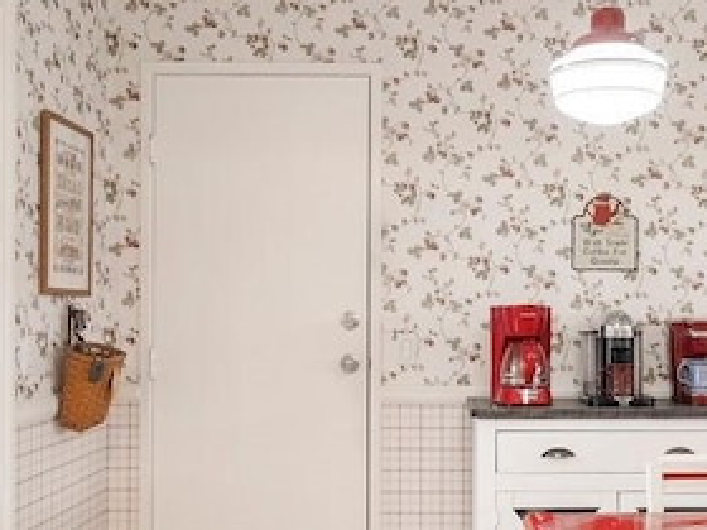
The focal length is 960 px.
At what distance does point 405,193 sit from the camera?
3.54m

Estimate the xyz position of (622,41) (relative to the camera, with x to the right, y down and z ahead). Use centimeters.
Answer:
(57, -47, 199)

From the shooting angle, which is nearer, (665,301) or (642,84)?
(642,84)

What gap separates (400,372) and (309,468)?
480 millimetres

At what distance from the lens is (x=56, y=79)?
3.17 meters

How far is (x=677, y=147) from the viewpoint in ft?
11.4

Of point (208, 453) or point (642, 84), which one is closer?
point (642, 84)

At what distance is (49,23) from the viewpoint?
3.11m

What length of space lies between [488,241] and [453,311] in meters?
0.29

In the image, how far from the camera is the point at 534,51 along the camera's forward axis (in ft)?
11.6

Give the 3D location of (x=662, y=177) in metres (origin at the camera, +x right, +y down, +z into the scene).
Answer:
(1.15, -0.32, 3.46)

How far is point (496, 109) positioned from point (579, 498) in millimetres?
1435

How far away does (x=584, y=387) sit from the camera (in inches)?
133

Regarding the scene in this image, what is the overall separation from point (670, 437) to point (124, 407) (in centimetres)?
194

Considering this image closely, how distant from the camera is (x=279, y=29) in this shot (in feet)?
11.9

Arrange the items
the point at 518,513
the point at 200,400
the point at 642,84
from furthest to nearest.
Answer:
the point at 200,400
the point at 518,513
the point at 642,84

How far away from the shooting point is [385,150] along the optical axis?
140 inches

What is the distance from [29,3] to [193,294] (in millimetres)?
1130

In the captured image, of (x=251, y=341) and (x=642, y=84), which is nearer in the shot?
(x=642, y=84)

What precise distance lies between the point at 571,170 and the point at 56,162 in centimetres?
176

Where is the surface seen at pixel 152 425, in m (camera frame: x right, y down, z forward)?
(-0.72, 0.59, 3.57)

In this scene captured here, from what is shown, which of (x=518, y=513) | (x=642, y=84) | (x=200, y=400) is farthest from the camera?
(x=200, y=400)

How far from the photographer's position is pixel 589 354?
3300 millimetres
